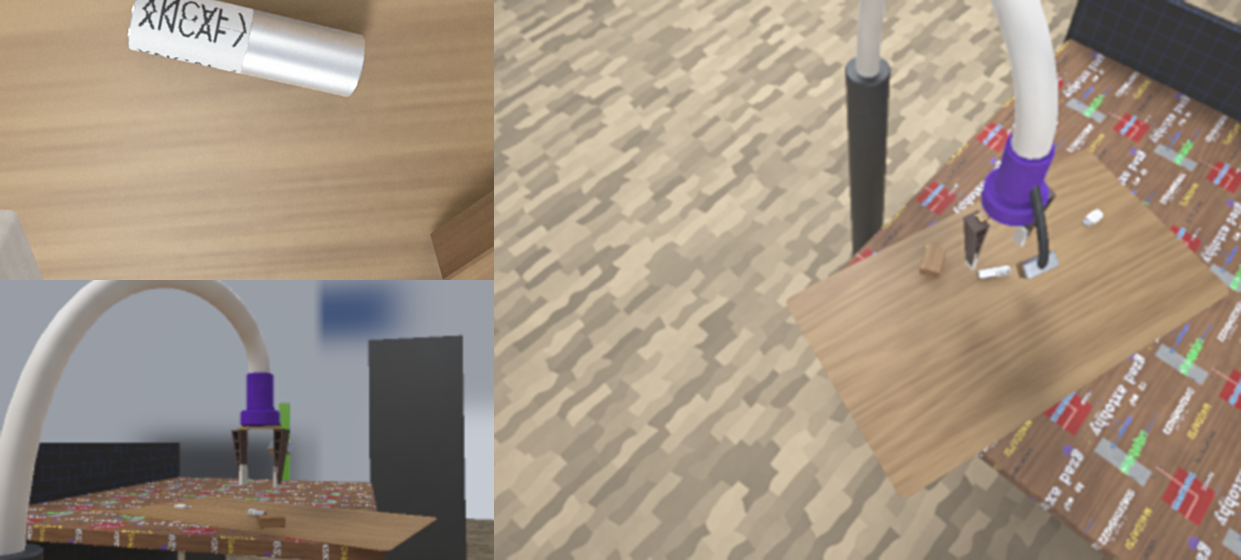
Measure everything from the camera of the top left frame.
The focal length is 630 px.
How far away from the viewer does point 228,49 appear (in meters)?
0.132

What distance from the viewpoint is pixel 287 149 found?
0.165 m

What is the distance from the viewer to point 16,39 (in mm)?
149

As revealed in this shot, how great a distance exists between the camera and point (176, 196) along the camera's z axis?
0.176 m

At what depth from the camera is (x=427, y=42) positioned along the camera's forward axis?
0.476 ft

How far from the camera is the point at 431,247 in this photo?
18.5 cm

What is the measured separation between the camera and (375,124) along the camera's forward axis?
0.160m

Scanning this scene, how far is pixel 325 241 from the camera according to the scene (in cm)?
18.5

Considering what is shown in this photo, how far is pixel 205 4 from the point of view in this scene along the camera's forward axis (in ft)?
0.436
